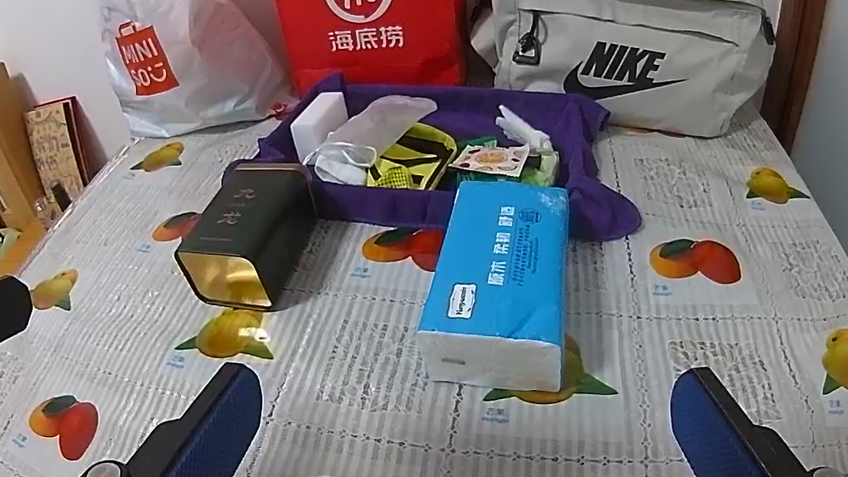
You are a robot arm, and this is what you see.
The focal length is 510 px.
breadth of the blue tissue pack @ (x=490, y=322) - 84 mm
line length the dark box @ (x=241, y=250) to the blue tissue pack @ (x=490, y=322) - 191 mm
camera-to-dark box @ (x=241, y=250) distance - 352 mm
